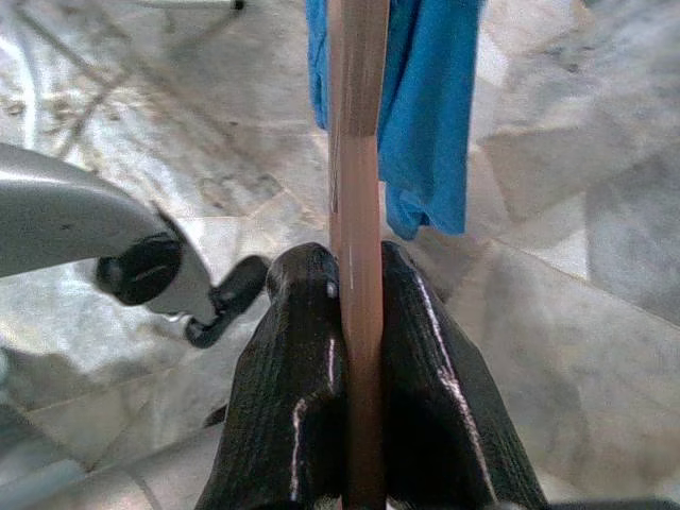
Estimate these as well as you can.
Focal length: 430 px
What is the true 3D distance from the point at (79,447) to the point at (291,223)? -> 0.535 m.
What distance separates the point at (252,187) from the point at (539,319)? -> 0.577 m.
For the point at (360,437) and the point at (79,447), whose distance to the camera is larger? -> The point at (79,447).
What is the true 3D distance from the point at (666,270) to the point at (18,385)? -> 1.174 m.
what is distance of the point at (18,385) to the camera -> 0.772 m.
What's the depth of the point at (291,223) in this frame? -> 0.805 m.
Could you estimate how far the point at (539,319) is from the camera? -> 0.748 m.
